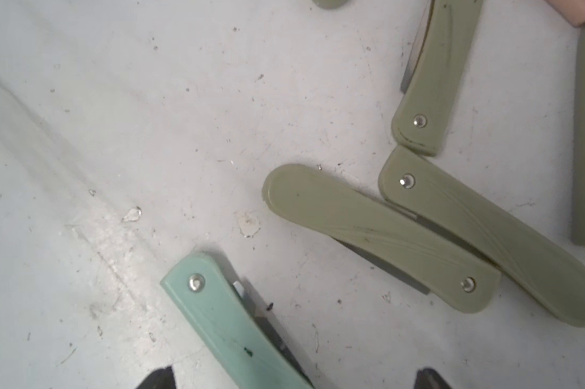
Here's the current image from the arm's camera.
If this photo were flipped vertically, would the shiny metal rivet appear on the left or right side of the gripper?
Left.
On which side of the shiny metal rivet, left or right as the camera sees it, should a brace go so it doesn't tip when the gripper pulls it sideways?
Right.
